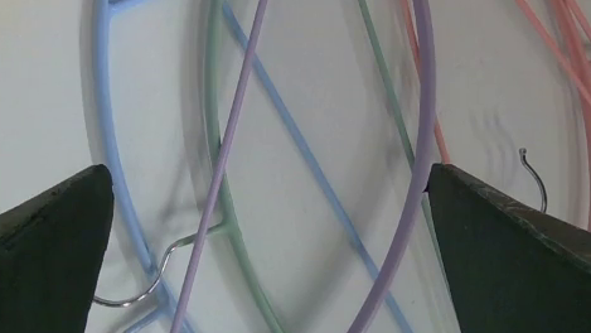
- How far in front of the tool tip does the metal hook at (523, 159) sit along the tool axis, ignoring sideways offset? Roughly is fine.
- 12 cm along the approach axis.
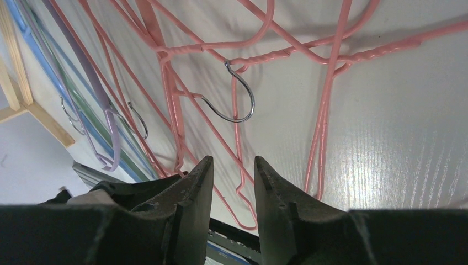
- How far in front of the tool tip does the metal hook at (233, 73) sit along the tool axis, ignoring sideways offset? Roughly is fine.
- 8 cm along the approach axis.
